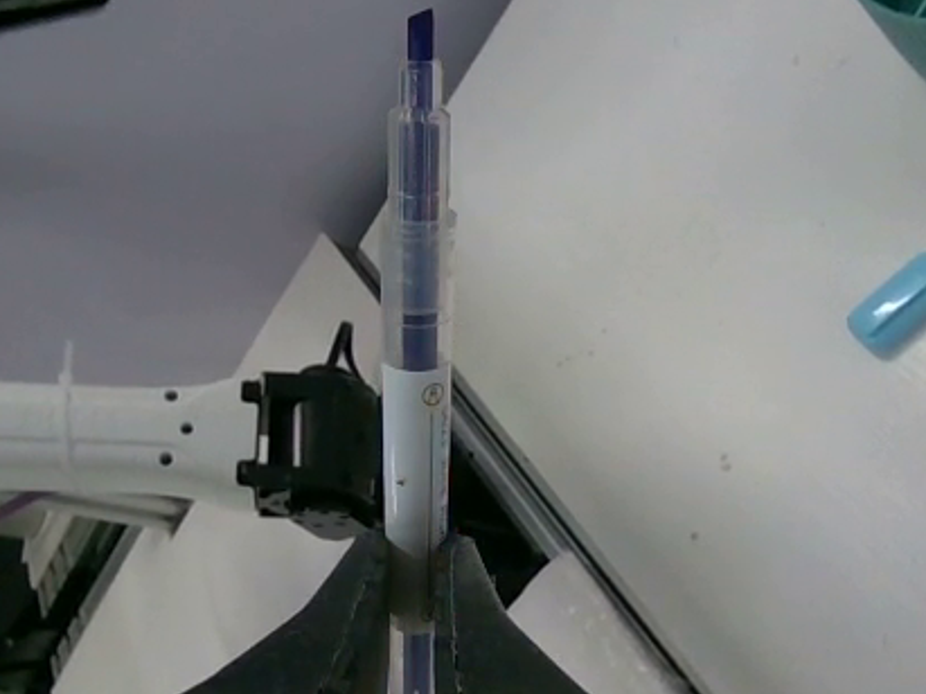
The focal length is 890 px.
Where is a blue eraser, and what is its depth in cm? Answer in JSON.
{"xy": [918, 291], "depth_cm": 38.0}
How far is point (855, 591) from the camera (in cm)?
38.4
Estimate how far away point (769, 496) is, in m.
0.423
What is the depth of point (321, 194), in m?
0.739
